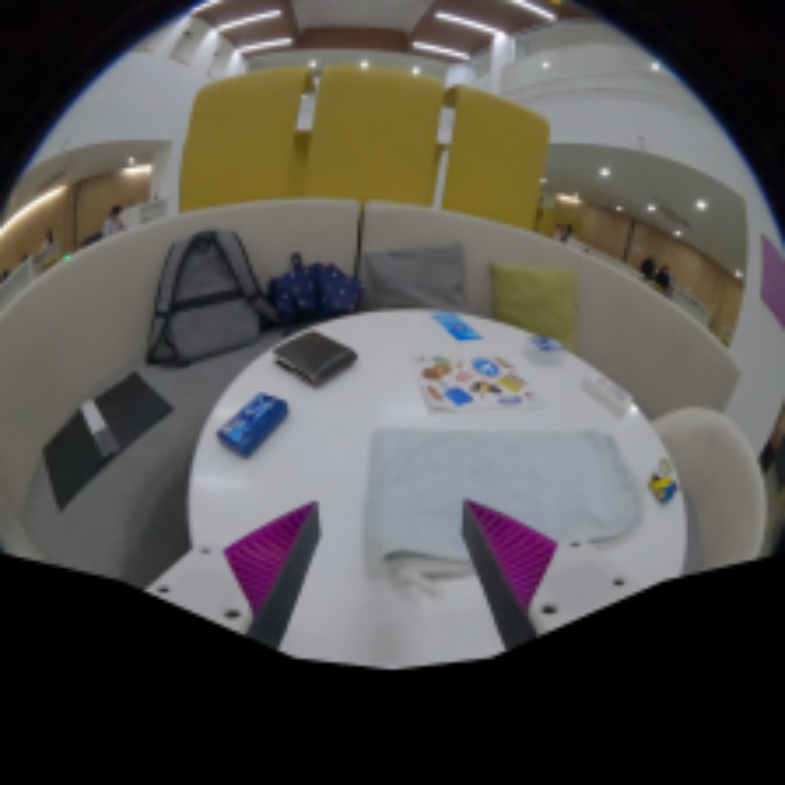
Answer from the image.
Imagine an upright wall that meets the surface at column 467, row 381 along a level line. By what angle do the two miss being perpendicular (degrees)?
0°
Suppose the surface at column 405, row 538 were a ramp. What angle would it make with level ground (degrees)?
19°
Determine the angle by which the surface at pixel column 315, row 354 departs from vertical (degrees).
85°
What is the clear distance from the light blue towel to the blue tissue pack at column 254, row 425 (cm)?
11.5 centimeters
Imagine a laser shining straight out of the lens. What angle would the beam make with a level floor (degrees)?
38°
